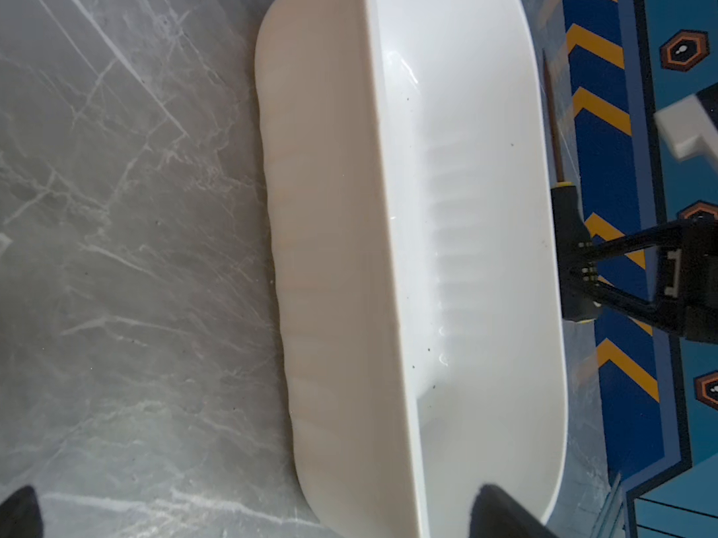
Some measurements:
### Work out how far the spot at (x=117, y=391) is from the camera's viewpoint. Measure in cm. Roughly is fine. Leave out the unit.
12

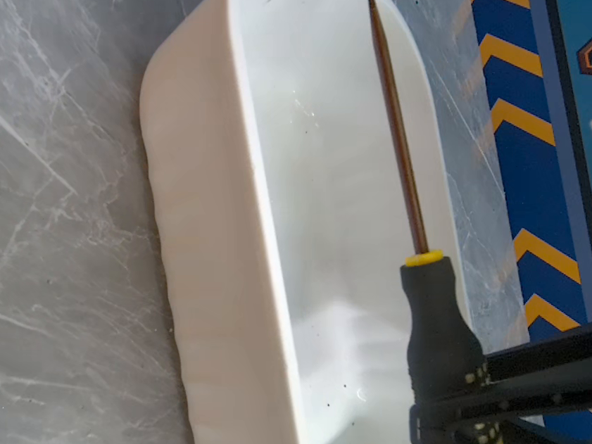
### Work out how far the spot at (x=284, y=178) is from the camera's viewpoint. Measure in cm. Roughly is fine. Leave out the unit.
27

